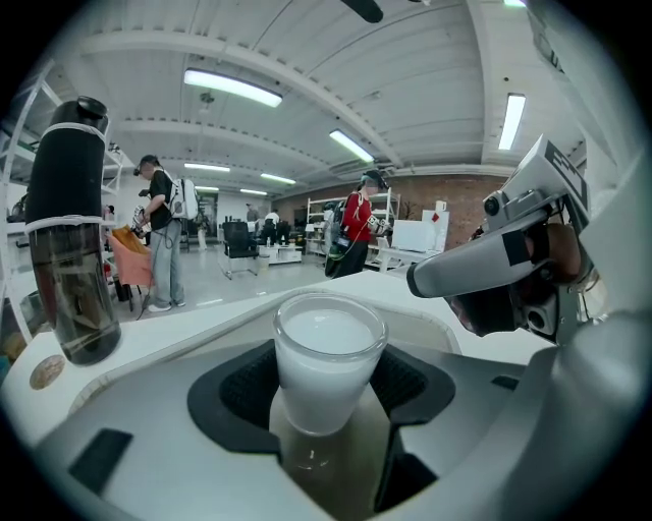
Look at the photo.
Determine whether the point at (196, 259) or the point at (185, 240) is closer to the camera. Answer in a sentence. Between the point at (196, 259) and the point at (185, 240), the one closer to the camera is the point at (196, 259).
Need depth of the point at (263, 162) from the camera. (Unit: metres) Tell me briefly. The depth of the point at (263, 162) is 4.10 metres.
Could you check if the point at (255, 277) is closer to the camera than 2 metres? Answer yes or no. No
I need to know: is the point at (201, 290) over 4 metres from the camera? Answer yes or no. No
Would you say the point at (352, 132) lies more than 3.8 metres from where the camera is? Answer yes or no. No
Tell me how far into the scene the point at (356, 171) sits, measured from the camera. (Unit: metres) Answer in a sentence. In camera coordinates, the point at (356, 171) has a depth of 3.96 metres.
